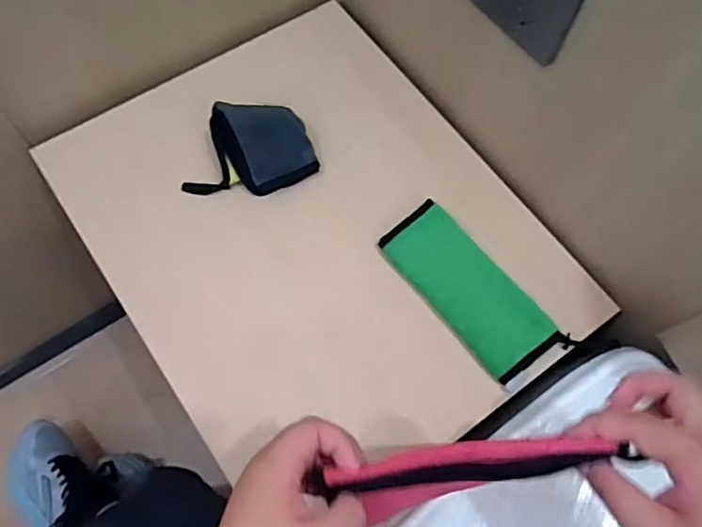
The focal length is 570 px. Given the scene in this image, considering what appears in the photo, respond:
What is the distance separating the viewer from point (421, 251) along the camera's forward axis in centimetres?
55.2

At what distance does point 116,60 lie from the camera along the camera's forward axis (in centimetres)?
62.3

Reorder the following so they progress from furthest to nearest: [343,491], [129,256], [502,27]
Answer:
[129,256]
[502,27]
[343,491]

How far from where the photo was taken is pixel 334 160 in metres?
0.632

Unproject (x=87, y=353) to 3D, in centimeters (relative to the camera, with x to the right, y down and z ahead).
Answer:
(-46.5, 15.9, 101.6)

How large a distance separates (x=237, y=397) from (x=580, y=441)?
307mm

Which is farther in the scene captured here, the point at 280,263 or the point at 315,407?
the point at 280,263

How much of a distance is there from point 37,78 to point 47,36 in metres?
0.046

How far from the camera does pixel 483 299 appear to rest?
527 mm

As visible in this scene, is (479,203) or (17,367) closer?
(479,203)

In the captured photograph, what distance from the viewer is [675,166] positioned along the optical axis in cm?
44.0

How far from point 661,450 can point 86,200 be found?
52.7cm

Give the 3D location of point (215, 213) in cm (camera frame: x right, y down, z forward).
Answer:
(-14.0, -5.2, 59.6)

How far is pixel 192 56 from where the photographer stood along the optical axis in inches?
26.69

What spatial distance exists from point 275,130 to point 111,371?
0.638m

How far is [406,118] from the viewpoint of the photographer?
0.658m

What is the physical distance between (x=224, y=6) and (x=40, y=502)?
70.0cm

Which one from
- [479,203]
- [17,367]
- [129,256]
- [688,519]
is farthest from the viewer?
[17,367]

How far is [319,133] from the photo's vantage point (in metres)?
0.647

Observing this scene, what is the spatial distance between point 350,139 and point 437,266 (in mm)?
196

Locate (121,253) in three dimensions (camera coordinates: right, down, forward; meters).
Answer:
(-0.223, -0.010, 0.559)

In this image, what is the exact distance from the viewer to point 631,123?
45.5cm

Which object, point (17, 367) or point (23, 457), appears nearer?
point (23, 457)
